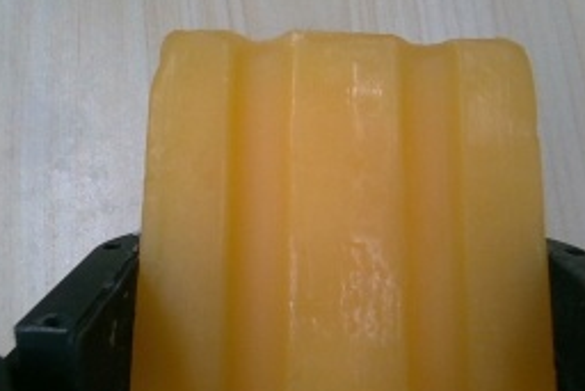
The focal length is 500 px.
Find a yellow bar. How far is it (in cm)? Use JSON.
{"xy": [343, 376], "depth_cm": 7.5}
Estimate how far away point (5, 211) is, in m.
0.17
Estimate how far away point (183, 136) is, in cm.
8.3
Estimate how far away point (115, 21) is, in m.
0.19
